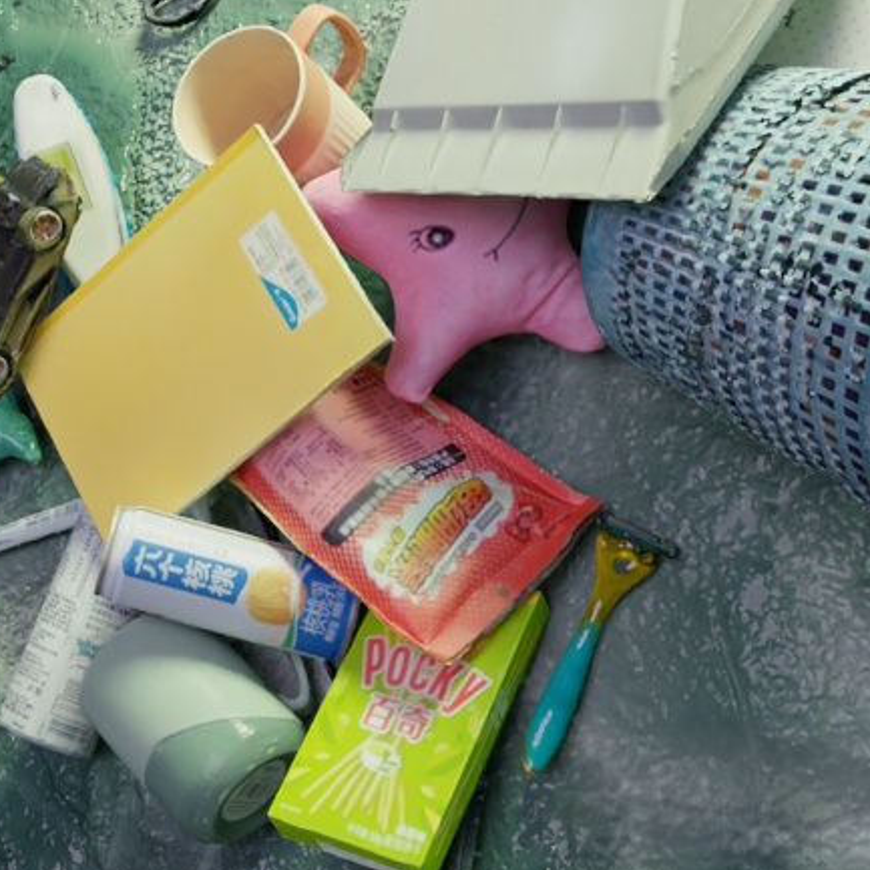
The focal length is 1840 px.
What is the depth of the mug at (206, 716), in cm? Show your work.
Edge pixels: (99, 649), (266, 823)
Real size ≈ 12.8 cm
Size in pixels = √((266 - 99)² + (823 - 649)²) = 241 px
Depth = focal length · real size / size in pixels = 1840 · 12.8 / 241 = 97.7 cm
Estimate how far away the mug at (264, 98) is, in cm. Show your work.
Edge pixels: (172, 123), (371, 123)
Real size ≈ 11.2 cm
Size in pixels = 371 - 172 = 199 px
Depth = focal length · real size / size in pixels = 1840 · 11.2 / 199 = 103.6 cm
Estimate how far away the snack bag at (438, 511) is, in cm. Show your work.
Edge pixels: (308, 408), (529, 593)
Real size ≈ 15.1 cm
Size in pixels = √((529 - 308)² + (593 - 408)²) = 288 px
Depth = focal length · real size / size in pixels = 1840 · 15.1 / 288 = 96.5 cm
